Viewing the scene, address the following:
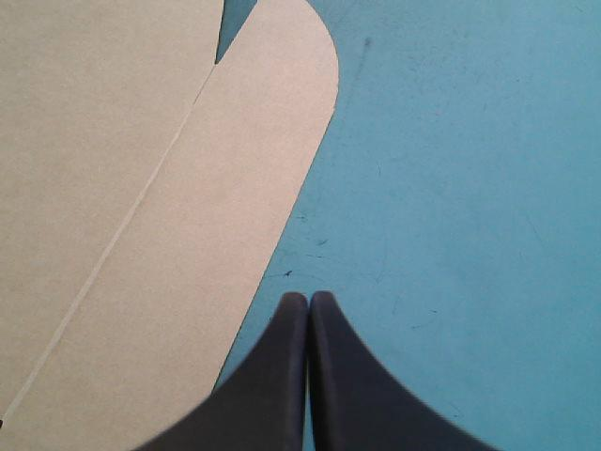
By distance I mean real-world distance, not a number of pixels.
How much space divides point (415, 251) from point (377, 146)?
87 mm

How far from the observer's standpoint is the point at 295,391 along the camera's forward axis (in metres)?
0.076

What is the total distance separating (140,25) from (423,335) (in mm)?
318

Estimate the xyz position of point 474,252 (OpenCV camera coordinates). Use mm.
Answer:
(127, 35, 338)

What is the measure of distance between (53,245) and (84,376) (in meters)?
0.085

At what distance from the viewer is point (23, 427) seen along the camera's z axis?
26.3 centimetres

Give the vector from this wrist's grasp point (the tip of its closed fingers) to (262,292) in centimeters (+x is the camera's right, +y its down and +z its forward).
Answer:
(-2.6, 2.7, 18.7)

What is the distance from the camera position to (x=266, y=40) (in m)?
0.386

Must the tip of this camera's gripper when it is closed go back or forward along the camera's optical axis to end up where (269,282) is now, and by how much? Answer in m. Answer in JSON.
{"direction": "forward", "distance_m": 0.190}

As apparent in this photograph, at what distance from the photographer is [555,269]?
34.1 cm

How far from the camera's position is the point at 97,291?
0.295 m

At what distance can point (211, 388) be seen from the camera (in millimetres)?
282

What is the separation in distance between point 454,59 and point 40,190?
34.0 centimetres

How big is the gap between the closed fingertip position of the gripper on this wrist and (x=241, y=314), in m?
0.187

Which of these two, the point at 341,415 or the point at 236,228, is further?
the point at 236,228

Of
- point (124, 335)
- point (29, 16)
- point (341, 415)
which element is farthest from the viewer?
point (29, 16)

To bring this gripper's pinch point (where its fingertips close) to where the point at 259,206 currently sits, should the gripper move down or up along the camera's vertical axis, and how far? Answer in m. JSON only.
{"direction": "up", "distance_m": 0.030}

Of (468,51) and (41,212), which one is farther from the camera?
(468,51)

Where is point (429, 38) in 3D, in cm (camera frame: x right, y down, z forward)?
(11.4, -14.5, 40.9)

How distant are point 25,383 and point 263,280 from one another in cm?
15.0

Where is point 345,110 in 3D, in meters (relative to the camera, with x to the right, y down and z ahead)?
(0.036, -0.075, 0.371)

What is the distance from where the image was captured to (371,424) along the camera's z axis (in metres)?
0.065

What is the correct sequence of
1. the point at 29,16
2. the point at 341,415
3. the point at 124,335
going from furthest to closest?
the point at 29,16 > the point at 124,335 > the point at 341,415

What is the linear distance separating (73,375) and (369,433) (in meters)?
0.266

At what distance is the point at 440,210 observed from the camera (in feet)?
1.141

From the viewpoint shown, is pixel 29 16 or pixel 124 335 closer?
pixel 124 335

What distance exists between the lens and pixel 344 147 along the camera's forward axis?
0.359 metres
